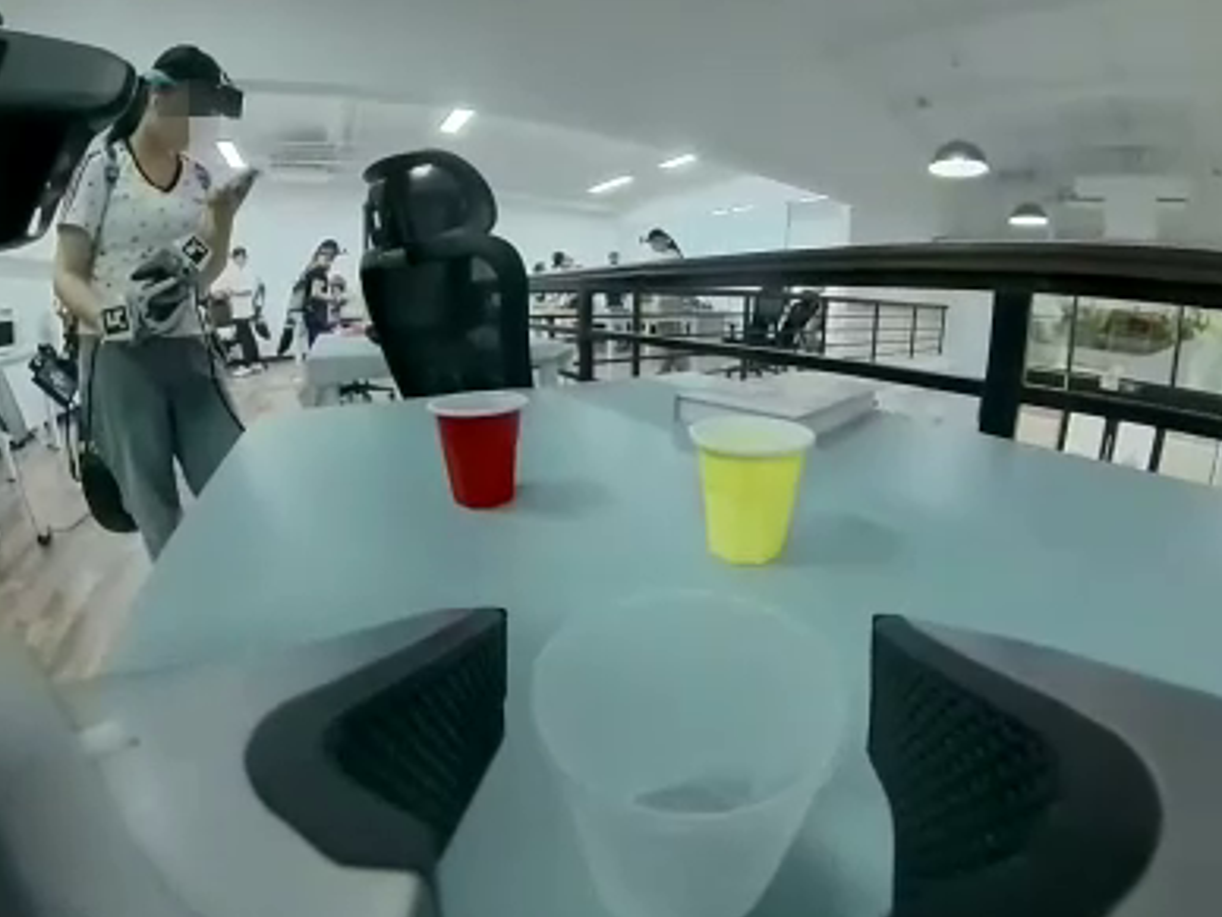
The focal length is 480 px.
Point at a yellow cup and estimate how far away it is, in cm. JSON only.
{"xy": [751, 486], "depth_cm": 26.6}
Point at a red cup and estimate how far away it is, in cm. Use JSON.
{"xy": [483, 449], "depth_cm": 33.6}
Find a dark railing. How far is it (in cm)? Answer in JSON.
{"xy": [1122, 278], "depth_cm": 54.1}
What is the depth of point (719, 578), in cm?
27.0
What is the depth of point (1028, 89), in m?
3.690
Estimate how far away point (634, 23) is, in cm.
307.0
